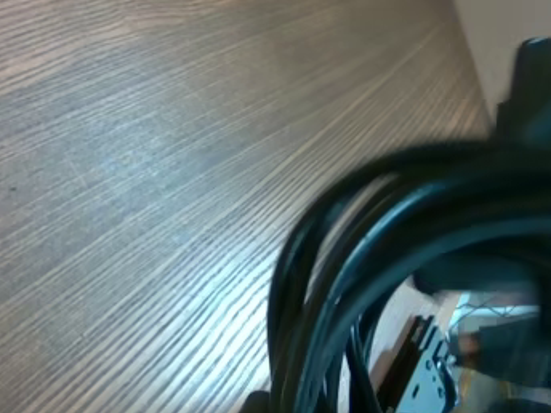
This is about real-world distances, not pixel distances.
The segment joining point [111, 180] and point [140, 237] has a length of 0.036 m.
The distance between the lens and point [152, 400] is 0.289 m.
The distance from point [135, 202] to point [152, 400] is 0.113 m.
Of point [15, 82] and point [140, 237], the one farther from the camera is point [140, 237].
